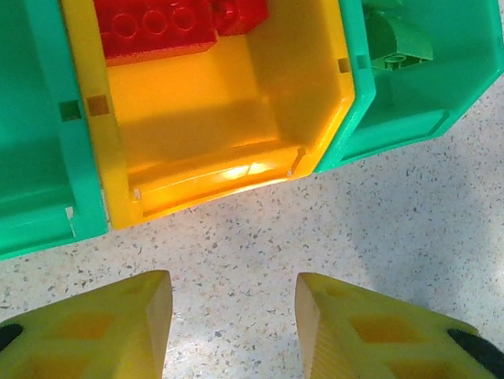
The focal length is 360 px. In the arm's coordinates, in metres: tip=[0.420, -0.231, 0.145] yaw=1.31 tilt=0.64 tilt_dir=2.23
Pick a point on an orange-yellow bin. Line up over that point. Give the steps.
Orange-yellow bin: at (201, 124)
Going straight down, the gripper lands at: (143, 222)
Error right in the image ≈ 0.033 m
Error up in the image ≈ 0.059 m
Image right, in the arm's axes = (cos(yaw), sin(yaw)) = (cos(1.31), sin(1.31)) = (0.258, 0.966)
Image up, in the arm's axes = (-sin(yaw), cos(yaw)) = (-0.966, 0.258)
Move = error right × image right + error up × image up = 0.033 × (0.258, 0.966) + 0.059 × (-0.966, 0.258) = (-0.048, 0.047) m
Goal = tip + move = (0.420, -0.231) + (-0.048, 0.047) = (0.372, -0.184) m
Length of the move = √((-0.048)² + 0.047²) = 0.067 m
Lined up before the move (within 0.02 m)? 0.067 ≥ 0.02, so no
